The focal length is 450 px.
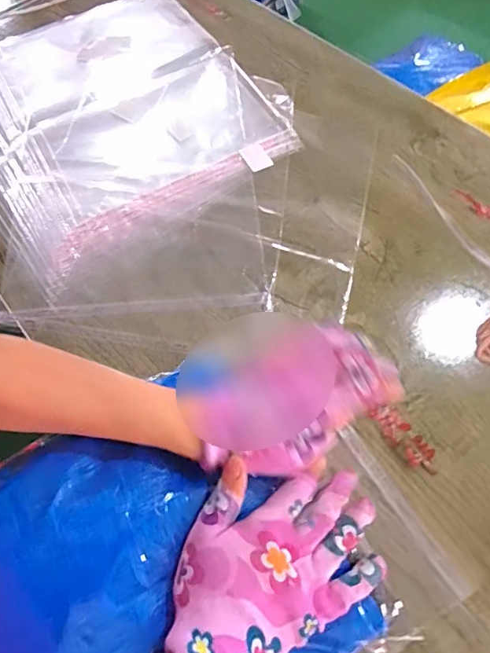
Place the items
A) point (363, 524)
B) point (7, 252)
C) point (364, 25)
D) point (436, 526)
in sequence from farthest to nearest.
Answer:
1. point (364, 25)
2. point (7, 252)
3. point (436, 526)
4. point (363, 524)

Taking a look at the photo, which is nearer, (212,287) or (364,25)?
(212,287)

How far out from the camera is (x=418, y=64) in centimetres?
122.5

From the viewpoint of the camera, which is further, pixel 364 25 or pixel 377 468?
pixel 364 25

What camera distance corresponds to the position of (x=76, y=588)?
327mm

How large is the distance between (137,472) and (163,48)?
61.9 centimetres

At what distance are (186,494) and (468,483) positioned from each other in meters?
0.241

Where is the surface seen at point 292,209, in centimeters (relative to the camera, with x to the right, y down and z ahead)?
(5.4, -14.2, 52.9)

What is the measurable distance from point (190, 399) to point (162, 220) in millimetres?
239

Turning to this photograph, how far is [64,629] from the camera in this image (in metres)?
0.320

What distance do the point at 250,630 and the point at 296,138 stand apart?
20.24 inches

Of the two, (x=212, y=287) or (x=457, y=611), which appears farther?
(x=212, y=287)

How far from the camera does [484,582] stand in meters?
0.403

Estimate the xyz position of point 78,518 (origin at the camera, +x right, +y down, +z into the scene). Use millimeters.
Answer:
(-125, 139, 338)

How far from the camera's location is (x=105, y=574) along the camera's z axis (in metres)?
0.333

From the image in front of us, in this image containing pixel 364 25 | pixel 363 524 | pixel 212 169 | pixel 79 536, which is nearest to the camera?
pixel 79 536

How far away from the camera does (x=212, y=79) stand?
0.598 metres

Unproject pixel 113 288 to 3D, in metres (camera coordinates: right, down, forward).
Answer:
(-0.147, -0.044, 0.482)

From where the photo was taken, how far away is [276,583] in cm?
33.1

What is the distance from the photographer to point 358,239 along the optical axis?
520mm

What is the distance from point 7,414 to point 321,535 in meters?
0.247

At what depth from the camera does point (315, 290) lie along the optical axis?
0.490 meters

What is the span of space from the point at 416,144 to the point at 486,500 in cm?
40.9
